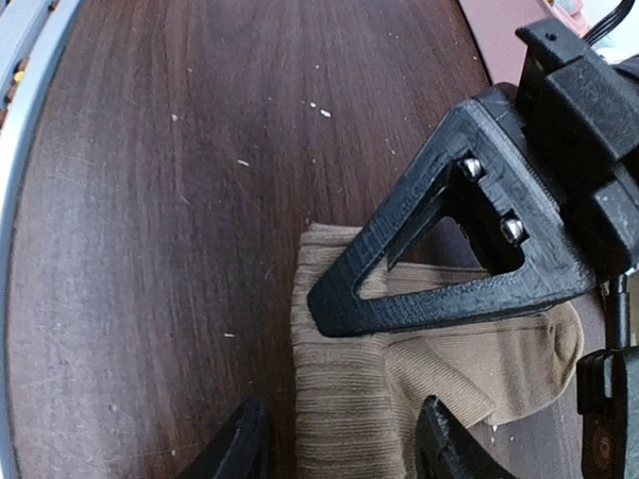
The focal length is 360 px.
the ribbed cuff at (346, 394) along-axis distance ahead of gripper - 0.007 metres
